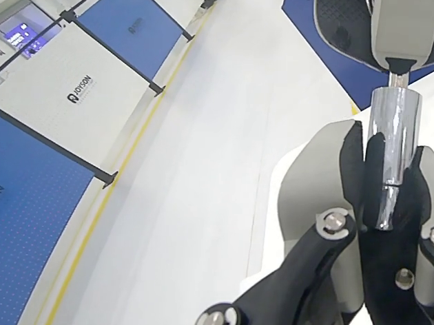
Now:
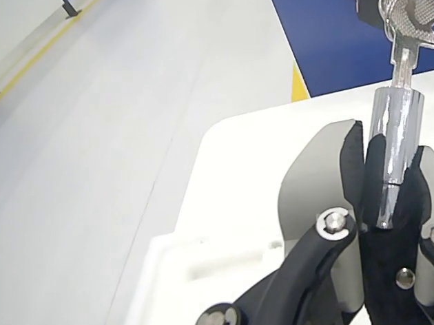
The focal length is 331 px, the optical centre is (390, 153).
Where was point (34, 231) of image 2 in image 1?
[167, 282]
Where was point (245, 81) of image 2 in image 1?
[308, 109]
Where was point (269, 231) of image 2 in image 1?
hidden
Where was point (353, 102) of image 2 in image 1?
hidden
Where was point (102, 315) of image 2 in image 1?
out of view
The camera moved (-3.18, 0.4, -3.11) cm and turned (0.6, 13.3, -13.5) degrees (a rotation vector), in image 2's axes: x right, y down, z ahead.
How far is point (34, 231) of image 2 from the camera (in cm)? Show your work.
In image 1: (167, 282)
Lens distortion: too large to triangulate
Depth ≈ 132.1 cm
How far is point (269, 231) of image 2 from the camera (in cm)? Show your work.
In image 1: hidden, so can't triangulate
Depth ≈ 41.9 cm
